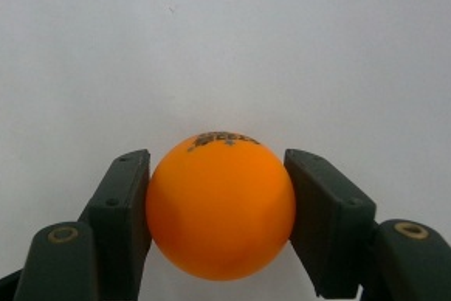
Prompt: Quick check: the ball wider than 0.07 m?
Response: No.

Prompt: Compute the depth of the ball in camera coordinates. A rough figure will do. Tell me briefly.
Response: 0.09 m or so.

